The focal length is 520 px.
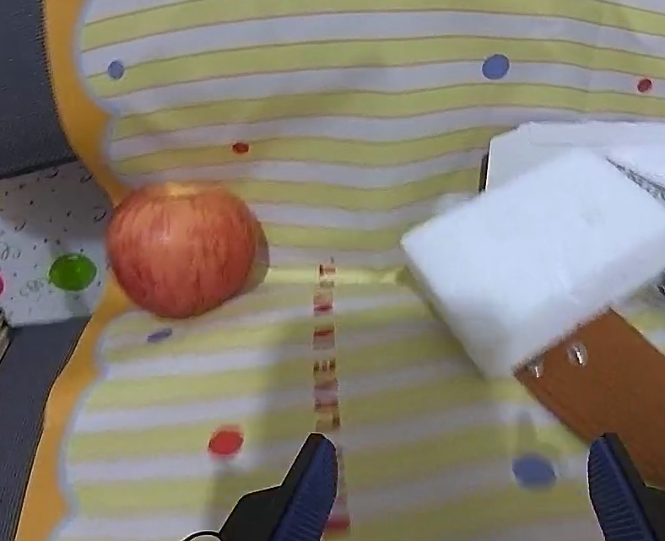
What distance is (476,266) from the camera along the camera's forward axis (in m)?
0.197

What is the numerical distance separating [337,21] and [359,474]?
0.638 ft

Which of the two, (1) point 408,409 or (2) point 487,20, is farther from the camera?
(2) point 487,20

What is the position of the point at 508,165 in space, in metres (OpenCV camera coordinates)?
(0.094, -0.059, 0.269)

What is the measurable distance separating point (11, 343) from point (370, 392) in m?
0.222

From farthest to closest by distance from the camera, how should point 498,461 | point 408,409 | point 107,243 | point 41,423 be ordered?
point 107,243 > point 41,423 > point 408,409 > point 498,461

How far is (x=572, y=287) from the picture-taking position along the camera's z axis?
0.180m

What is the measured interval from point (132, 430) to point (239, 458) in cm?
5.6

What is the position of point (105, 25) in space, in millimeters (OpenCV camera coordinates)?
(-120, -122, 225)

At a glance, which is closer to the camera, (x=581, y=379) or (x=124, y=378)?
(x=581, y=379)

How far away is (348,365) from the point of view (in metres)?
0.218

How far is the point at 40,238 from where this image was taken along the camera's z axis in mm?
445

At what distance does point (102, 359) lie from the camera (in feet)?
0.812

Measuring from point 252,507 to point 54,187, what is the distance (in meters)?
0.415

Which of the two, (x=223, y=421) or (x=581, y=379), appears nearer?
(x=581, y=379)

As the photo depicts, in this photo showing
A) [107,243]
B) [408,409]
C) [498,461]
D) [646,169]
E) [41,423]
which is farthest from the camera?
[646,169]

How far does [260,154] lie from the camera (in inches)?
10.86

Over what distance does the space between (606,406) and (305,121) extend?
194mm

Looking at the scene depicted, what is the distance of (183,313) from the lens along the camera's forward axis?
0.260 metres

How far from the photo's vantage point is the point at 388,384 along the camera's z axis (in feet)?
0.673

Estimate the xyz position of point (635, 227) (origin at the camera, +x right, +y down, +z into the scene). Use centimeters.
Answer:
(11.8, -1.9, 18.1)

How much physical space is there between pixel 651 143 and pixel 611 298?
0.151 meters

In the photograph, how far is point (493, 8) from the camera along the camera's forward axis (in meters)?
0.224
